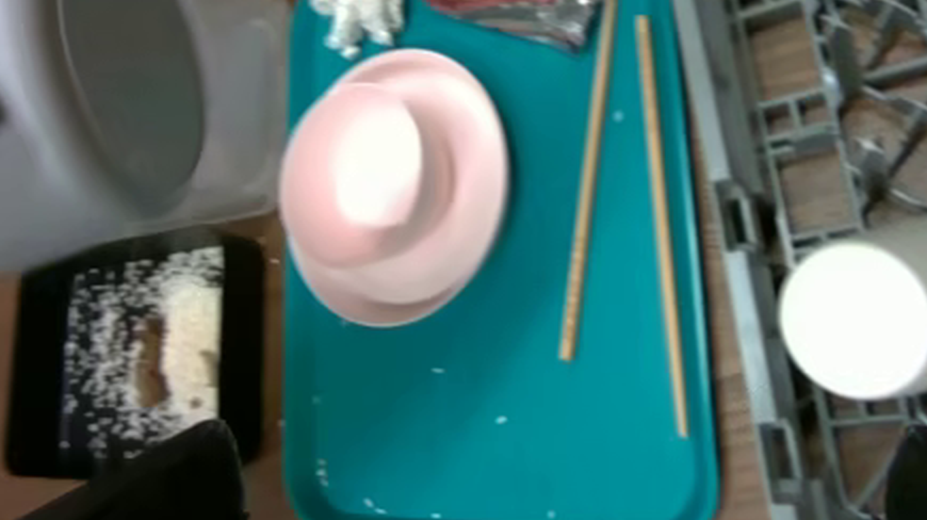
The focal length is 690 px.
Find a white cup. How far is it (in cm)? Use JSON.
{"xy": [904, 299], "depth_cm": 23.1}
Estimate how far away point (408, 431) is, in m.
0.45
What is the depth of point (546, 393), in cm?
40.7
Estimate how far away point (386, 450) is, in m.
0.45
